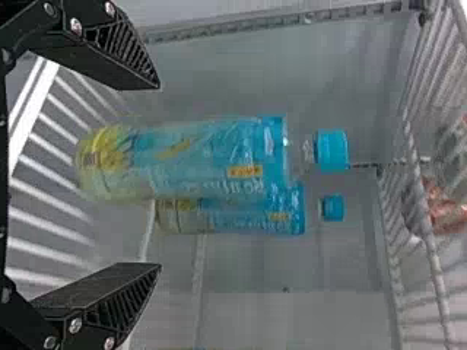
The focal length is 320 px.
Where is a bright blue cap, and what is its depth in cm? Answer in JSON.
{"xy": [332, 159], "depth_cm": 23.0}
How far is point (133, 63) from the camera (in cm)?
15.2
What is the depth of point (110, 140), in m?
0.243
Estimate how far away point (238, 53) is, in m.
0.309
